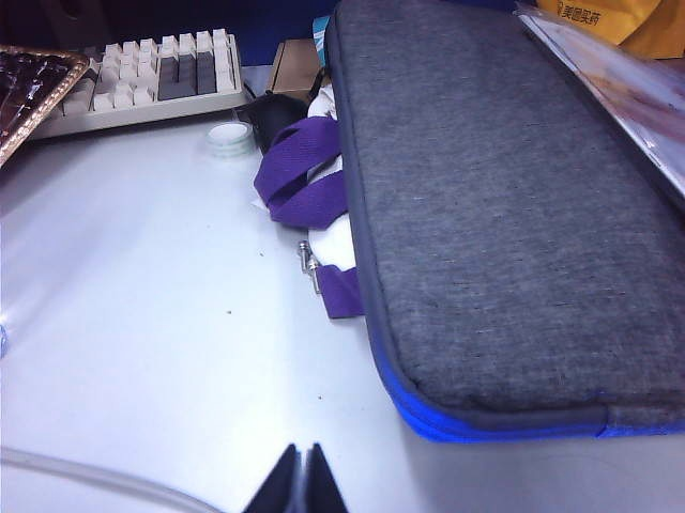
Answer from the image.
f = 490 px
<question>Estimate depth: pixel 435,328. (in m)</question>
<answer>about 0.192 m</answer>
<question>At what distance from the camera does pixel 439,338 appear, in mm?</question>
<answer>about 187 mm</answer>
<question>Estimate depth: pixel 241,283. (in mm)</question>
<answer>about 316 mm</answer>
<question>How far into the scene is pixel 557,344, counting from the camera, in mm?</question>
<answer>about 183 mm</answer>
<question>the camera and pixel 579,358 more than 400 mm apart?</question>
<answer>no</answer>
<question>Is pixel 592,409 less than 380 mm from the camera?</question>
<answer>yes</answer>
